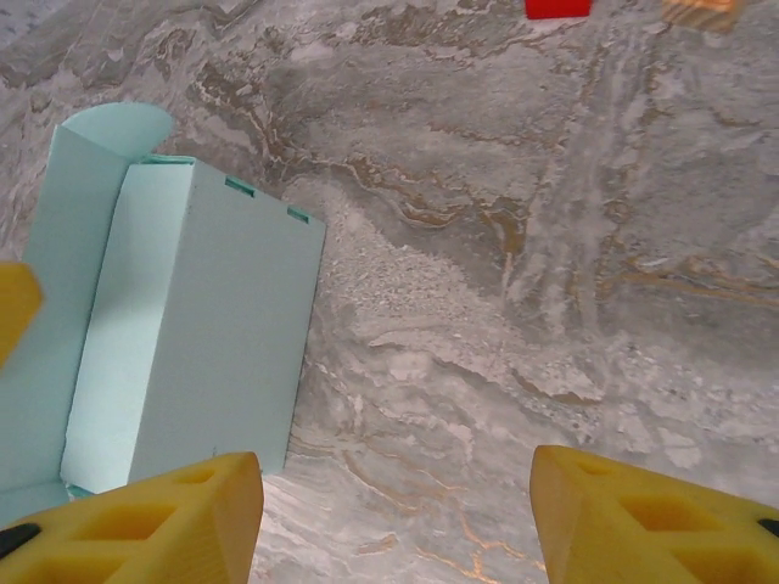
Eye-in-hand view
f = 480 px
Prompt: Need to align with the small wooden block at (723, 18): what's my horizontal and vertical correction, in cm?
Response: 13.8 centimeters to the right; 9.1 centimeters up

